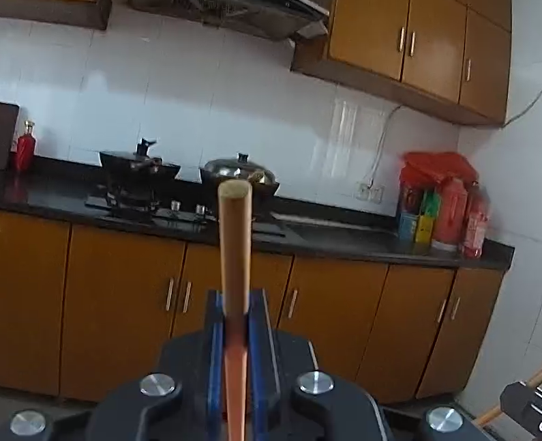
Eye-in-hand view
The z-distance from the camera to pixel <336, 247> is 5 feet.
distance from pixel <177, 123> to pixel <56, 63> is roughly 2 feet
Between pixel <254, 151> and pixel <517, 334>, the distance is 5 feet.
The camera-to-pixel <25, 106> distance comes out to 5 feet.
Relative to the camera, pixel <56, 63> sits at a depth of 5 feet.
